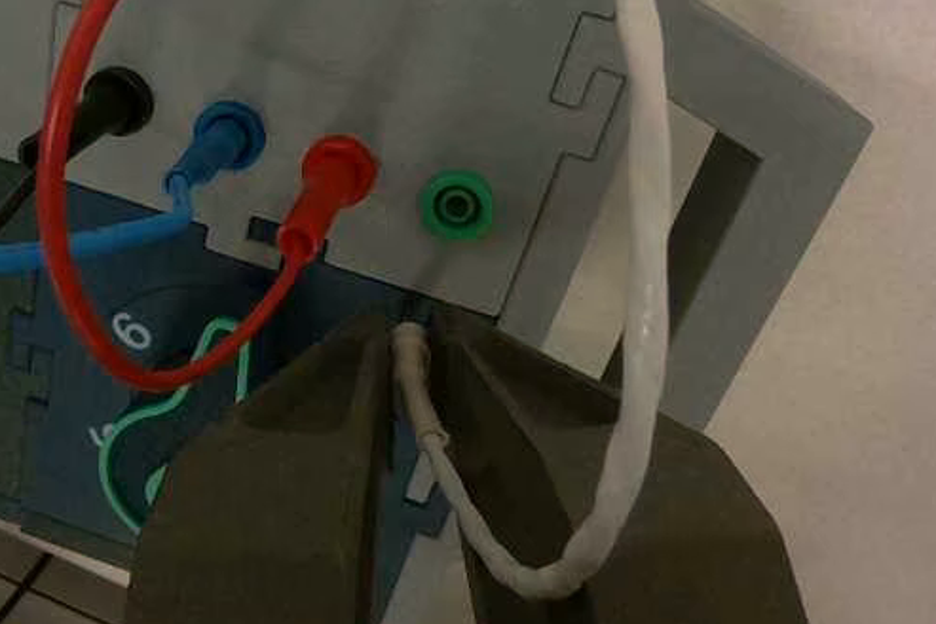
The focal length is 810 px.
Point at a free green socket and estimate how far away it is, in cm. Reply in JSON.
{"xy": [454, 207], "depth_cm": 15.4}
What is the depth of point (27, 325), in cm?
18.7
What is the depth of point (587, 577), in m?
0.069
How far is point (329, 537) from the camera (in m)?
0.070
